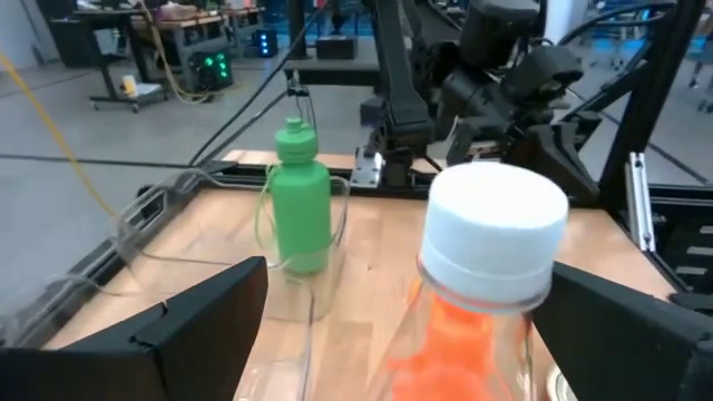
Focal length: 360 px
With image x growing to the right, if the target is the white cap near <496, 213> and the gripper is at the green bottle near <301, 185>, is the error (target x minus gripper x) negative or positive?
positive

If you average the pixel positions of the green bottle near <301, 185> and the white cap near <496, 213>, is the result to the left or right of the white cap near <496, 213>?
left

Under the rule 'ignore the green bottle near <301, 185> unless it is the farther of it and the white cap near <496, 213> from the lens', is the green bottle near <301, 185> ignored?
no

